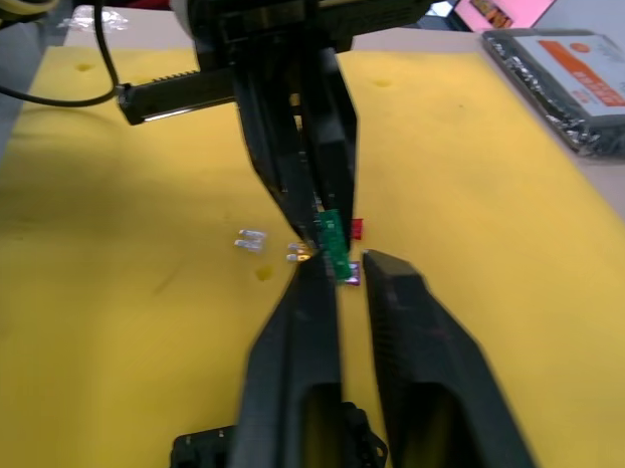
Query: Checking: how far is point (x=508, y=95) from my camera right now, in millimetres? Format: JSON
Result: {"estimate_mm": 483}
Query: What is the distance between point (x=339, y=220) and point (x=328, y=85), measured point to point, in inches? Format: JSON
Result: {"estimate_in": 1.8}
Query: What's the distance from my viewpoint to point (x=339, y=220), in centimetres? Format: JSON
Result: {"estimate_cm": 12.3}
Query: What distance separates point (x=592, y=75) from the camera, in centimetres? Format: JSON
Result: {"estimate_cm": 50.7}
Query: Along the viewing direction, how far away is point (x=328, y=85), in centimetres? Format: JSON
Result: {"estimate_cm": 13.1}
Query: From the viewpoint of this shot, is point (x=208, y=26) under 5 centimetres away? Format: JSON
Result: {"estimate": false}
